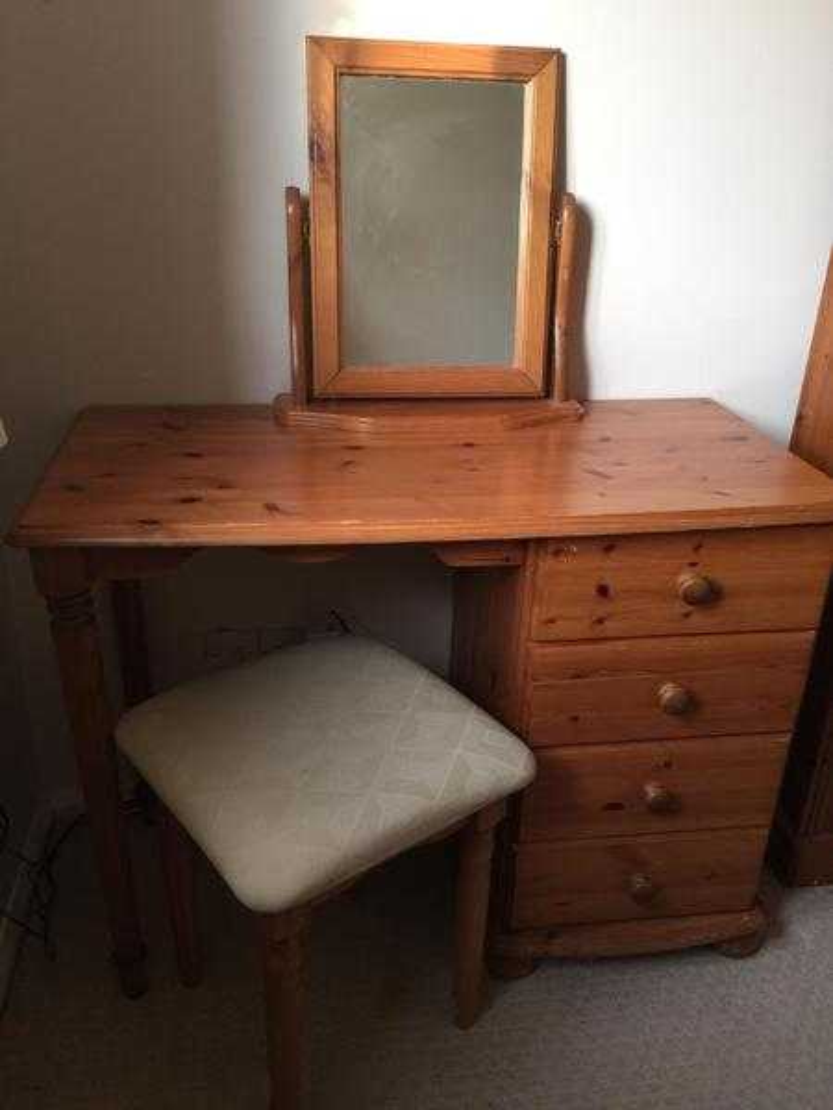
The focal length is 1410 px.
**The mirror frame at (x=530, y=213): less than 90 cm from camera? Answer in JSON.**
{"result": false}

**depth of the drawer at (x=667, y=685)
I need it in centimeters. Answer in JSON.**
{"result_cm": 187.9}

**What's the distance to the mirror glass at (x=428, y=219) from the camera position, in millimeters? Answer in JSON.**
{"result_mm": 1979}

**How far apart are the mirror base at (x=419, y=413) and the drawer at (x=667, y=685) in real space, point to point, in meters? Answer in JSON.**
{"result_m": 0.513}

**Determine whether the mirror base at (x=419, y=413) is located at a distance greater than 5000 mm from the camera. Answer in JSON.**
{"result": false}

